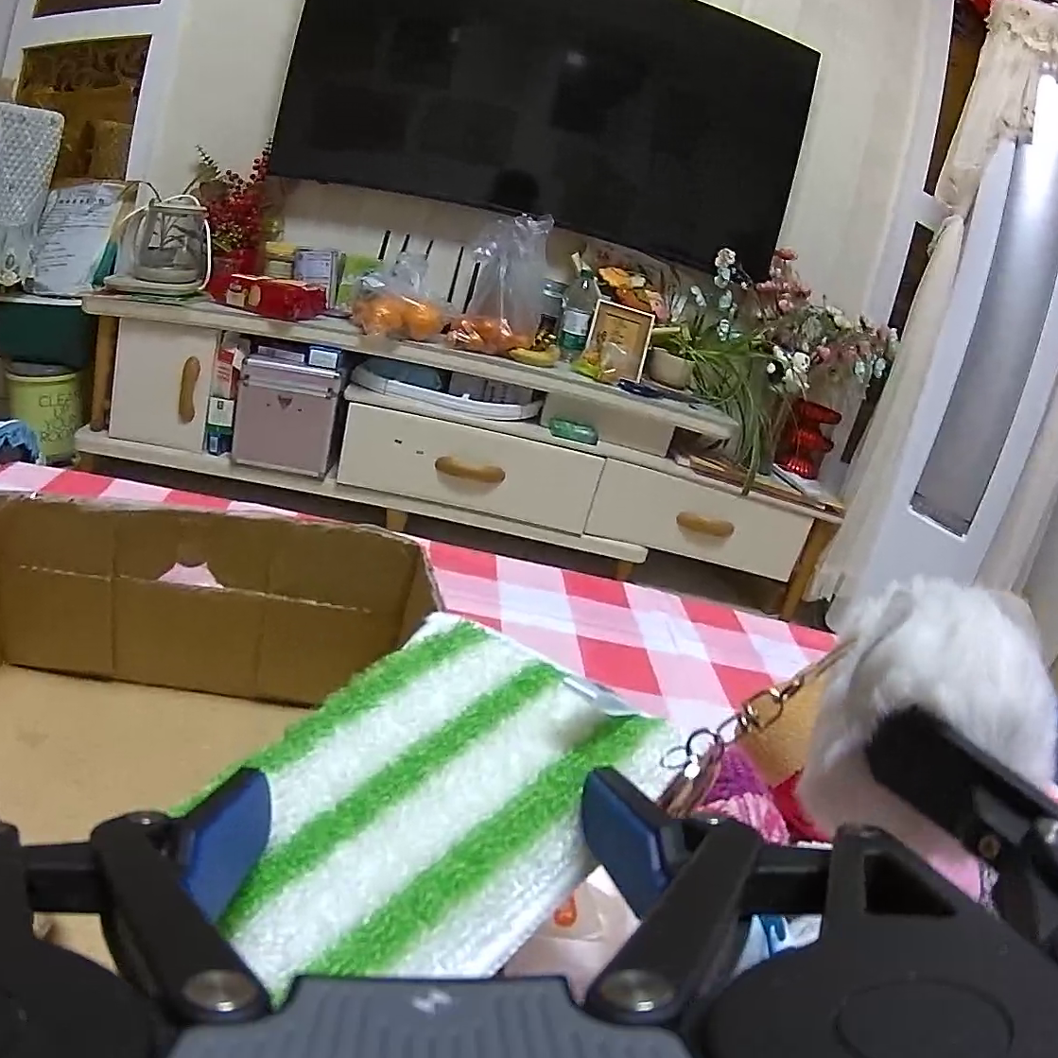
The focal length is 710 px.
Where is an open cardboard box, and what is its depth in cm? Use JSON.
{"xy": [208, 599], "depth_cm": 29.3}
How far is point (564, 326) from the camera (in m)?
1.335
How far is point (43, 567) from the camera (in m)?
0.275
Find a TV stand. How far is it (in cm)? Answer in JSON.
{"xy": [473, 467], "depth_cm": 131.1}
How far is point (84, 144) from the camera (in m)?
1.255
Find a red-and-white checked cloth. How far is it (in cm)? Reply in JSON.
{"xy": [624, 628], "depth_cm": 46.6}
